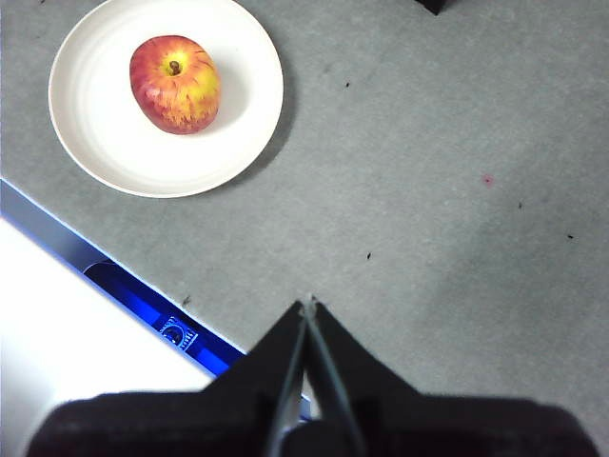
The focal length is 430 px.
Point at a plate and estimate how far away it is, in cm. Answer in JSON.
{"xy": [105, 130], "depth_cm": 37.8}
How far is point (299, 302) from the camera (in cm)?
13.3
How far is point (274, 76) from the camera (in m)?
0.39
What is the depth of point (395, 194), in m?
0.39
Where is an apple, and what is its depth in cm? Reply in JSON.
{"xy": [174, 76], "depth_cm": 33.0}
